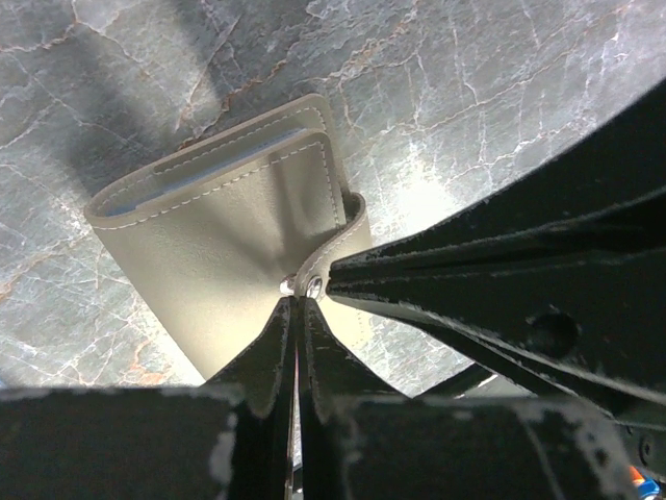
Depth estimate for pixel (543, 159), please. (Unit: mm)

218 millimeters.

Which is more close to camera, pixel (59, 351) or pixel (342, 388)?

Pixel (342, 388).

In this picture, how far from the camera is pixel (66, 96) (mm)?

112 millimeters.

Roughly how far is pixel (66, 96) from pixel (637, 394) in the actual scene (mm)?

134 millimeters.

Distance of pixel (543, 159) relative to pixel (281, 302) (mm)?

153 millimeters.

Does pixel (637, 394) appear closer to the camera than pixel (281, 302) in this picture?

Yes.

